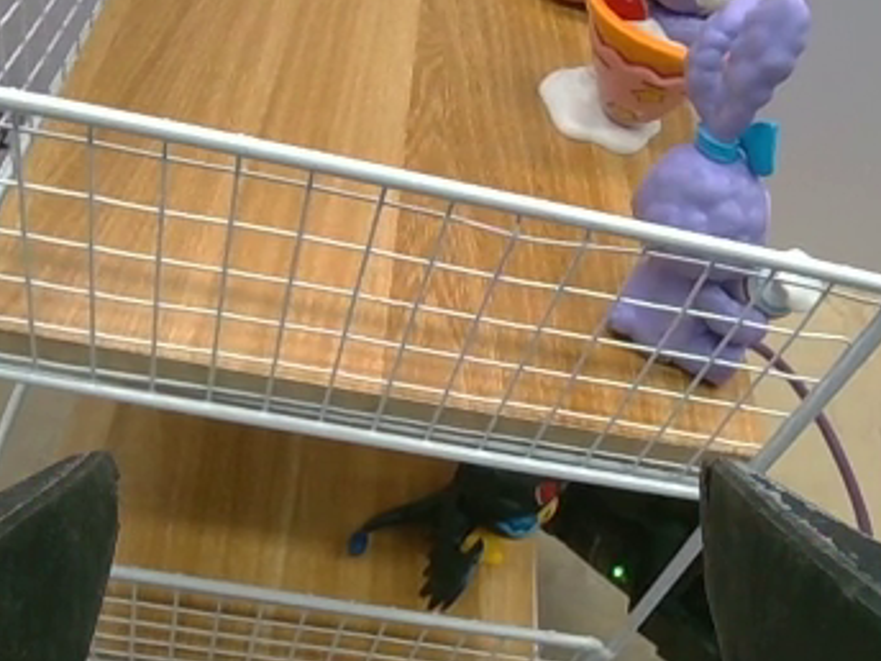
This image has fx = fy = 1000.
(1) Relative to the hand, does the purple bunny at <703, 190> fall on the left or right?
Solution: Right.
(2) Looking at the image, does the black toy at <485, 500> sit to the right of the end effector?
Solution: Yes.
